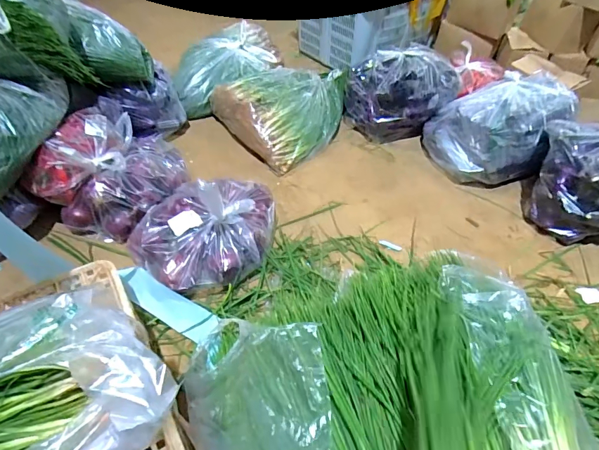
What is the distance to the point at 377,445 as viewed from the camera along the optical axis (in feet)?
1.822

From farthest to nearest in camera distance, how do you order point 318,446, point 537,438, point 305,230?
point 305,230
point 537,438
point 318,446

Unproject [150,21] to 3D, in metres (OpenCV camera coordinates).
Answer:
(-0.709, -0.965, 1.873)

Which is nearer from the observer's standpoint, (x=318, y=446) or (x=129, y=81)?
(x=318, y=446)

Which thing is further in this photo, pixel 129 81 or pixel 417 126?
pixel 417 126

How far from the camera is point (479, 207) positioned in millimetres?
1235

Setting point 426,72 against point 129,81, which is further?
point 426,72

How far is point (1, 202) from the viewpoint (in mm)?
900

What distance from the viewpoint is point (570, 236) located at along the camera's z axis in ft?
3.587

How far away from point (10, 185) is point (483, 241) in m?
1.222

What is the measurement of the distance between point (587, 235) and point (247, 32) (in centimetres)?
131.6

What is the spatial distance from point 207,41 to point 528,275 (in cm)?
133.0

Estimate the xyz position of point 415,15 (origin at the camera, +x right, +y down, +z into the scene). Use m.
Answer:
(0.494, -0.894, 1.687)

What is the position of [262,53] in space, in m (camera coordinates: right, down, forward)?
(-0.142, -0.656, 1.514)

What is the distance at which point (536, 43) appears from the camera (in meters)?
1.655

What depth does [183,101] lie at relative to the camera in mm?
1414

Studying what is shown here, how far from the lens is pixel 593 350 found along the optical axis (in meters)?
0.879

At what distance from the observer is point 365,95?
1.386 metres

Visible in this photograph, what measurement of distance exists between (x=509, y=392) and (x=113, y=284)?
2.296 ft

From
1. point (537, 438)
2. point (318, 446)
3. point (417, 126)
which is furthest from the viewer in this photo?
point (417, 126)

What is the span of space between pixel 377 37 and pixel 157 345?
142.2 centimetres

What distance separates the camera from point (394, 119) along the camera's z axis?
4.475 feet

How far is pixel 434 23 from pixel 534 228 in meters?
1.209
